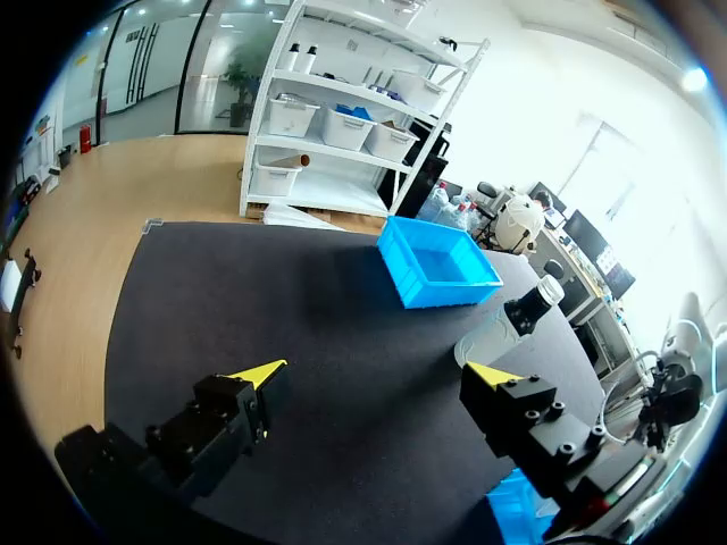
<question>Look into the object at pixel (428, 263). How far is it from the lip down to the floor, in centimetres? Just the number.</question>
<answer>7</answer>
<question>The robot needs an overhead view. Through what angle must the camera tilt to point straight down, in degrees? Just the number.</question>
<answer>48</answer>
